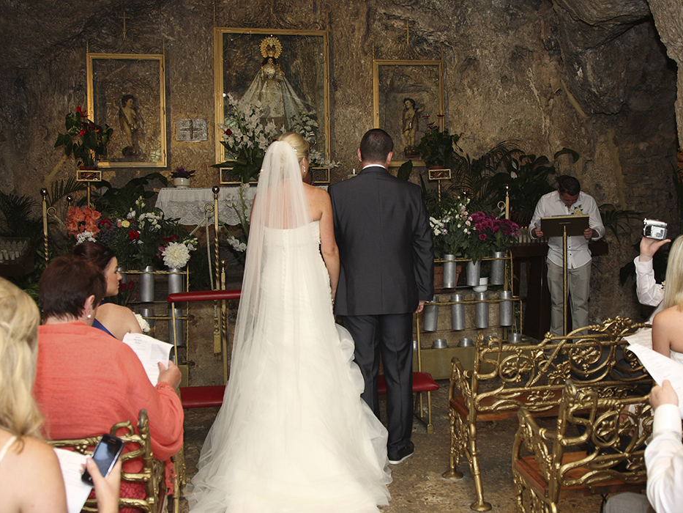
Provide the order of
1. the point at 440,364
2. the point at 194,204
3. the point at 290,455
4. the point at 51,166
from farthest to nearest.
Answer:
the point at 51,166
the point at 194,204
the point at 440,364
the point at 290,455

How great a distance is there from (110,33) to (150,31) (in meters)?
0.55

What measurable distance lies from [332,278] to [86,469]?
280 centimetres

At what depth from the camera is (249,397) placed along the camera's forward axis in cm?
394

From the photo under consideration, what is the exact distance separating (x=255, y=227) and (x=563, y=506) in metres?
2.40

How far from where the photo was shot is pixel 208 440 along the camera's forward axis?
4.26 m

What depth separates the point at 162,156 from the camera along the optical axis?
32.2 ft

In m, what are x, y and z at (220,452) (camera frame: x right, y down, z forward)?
(-0.68, 1.11, 3.92)

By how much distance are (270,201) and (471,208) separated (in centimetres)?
364

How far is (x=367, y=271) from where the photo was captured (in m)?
4.46

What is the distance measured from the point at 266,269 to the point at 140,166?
244 inches

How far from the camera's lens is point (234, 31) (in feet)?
32.3

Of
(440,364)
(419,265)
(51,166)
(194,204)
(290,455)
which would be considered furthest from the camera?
(51,166)

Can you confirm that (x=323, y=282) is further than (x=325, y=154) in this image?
No

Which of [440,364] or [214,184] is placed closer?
[440,364]

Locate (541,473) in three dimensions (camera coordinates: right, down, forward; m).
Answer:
(0.87, 0.94, 2.94)

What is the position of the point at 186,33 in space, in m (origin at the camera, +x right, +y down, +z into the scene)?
(-2.21, -3.18, 9.92)

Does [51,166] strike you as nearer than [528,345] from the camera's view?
No

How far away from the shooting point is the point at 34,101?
9.63 m

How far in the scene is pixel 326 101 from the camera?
10043 mm

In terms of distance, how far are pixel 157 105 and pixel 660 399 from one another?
352 inches

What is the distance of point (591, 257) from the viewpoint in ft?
25.5

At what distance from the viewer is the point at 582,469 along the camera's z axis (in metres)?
2.95
